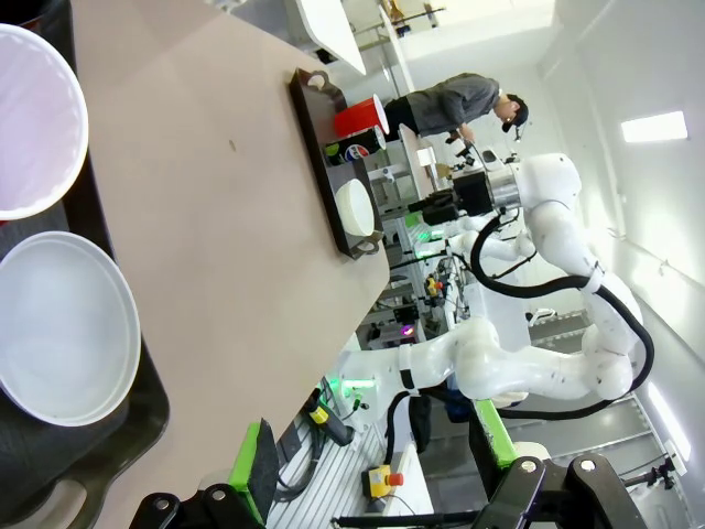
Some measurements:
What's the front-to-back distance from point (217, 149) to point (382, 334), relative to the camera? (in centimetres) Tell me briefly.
289.3 cm farther.

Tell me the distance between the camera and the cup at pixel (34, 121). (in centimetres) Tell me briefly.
Depth: 16.5 cm.

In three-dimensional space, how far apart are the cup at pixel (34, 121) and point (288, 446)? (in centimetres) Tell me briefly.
Estimated: 68.0 cm.

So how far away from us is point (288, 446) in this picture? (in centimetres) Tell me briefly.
70.1 cm from the camera.

